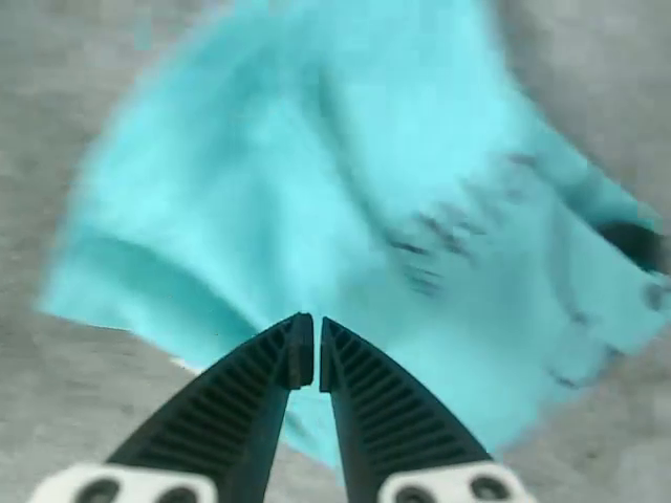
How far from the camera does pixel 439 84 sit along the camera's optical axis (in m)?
0.149

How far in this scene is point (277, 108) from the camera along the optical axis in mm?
151

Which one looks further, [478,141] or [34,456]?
[34,456]

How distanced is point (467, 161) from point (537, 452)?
0.137m

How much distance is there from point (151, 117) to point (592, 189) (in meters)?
0.148

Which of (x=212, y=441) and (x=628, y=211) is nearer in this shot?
(x=212, y=441)

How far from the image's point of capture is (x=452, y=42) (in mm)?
144

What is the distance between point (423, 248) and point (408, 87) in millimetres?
52

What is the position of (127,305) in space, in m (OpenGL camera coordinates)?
(-0.079, -0.019, -0.171)

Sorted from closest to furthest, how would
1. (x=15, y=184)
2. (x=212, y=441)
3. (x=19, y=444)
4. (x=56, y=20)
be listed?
(x=212, y=441), (x=56, y=20), (x=15, y=184), (x=19, y=444)

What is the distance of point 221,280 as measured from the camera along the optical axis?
0.169m

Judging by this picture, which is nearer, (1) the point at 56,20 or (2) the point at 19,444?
(1) the point at 56,20

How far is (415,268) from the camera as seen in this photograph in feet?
0.525

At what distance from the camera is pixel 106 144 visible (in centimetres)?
15.5

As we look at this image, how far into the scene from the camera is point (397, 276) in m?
0.159

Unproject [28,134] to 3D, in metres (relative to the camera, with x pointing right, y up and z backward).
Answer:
(-0.103, 0.038, -0.153)

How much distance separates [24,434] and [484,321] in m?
0.196

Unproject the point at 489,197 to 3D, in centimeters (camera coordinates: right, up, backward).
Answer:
(4.7, 1.8, -15.6)

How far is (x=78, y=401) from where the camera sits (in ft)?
0.645

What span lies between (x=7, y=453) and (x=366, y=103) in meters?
0.210

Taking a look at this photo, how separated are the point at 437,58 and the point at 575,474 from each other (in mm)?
190

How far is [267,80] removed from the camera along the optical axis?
148mm

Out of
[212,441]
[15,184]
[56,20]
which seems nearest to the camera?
[212,441]
